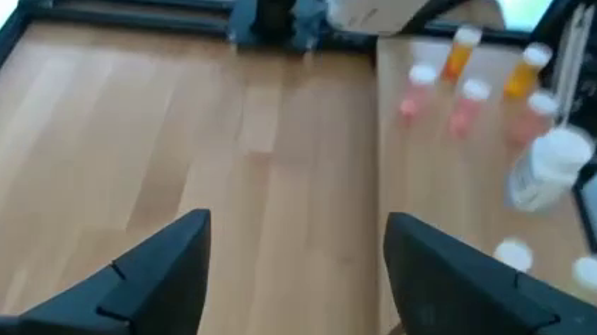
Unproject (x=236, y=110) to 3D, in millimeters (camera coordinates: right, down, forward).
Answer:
(-80, -72, 579)

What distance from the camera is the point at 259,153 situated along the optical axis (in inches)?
21.54

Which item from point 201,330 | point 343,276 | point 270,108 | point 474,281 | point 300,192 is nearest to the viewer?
point 474,281

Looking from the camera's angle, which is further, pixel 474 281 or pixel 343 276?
pixel 343 276

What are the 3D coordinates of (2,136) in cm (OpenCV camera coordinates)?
(-36.3, -3.8, 52.6)

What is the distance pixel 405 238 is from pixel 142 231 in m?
0.430

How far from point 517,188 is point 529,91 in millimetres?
160

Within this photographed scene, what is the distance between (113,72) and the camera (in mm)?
598

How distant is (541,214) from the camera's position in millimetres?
476

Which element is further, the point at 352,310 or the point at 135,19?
the point at 135,19

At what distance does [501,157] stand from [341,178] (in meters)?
0.173

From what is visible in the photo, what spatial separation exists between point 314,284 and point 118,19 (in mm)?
461

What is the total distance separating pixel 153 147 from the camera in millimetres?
538

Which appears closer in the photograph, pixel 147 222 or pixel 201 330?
pixel 201 330

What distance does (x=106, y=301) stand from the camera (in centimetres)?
6.1

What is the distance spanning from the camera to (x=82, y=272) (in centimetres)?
44.5

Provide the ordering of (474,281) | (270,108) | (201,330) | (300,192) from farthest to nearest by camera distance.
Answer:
(270,108) → (300,192) → (201,330) → (474,281)

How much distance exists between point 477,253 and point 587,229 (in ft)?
1.555

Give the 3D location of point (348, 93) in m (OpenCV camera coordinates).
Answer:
(0.065, -0.098, 0.615)

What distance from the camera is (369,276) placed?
0.476 metres

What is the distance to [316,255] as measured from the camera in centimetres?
48.3

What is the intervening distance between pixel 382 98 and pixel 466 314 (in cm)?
49.1

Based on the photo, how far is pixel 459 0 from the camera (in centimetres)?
59.4
